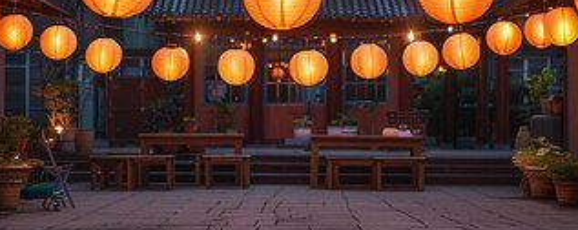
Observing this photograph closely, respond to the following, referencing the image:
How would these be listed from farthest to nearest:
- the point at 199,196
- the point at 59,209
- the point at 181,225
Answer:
the point at 199,196, the point at 59,209, the point at 181,225

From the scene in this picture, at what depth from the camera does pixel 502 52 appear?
16063 millimetres

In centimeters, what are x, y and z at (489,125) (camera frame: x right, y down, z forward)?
(411, 21, 2303)

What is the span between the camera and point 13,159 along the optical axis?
12.9m

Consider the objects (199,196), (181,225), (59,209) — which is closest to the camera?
(181,225)

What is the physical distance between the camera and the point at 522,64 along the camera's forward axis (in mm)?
26019

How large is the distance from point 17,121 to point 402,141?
17.9 feet

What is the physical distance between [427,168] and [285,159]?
224 centimetres

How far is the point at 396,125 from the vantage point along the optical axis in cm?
1988

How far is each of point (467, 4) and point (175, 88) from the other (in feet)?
47.8

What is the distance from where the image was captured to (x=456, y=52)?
1658 cm

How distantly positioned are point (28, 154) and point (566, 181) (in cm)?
750

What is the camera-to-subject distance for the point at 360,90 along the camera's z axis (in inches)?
857

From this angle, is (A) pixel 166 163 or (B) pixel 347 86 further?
(B) pixel 347 86

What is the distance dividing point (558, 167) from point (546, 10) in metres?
2.82

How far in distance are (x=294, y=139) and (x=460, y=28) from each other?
4102 millimetres

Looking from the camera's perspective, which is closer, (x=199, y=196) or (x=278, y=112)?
(x=199, y=196)

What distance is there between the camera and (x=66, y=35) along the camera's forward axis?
1553 centimetres

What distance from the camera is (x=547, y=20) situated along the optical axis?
1367cm

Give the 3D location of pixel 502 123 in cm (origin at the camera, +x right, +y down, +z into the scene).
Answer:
(425, 16, 2235)

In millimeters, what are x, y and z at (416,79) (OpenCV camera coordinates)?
(2998, -835, 26350)

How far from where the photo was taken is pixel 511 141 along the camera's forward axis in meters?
23.1

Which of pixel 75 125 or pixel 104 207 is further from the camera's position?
pixel 75 125
